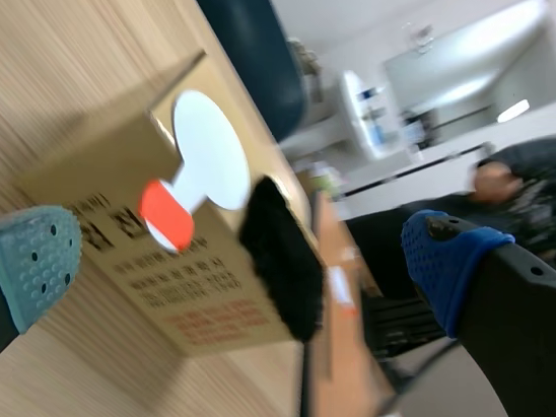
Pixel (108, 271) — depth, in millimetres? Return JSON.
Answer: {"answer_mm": 257}
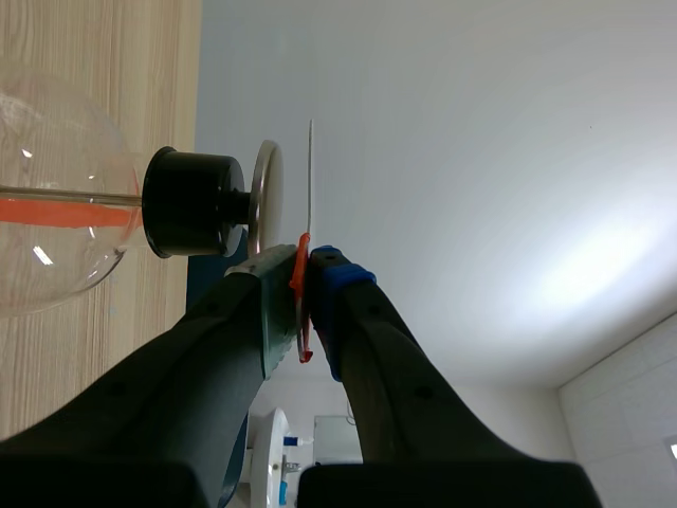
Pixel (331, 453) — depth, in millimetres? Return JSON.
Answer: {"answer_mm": 2639}
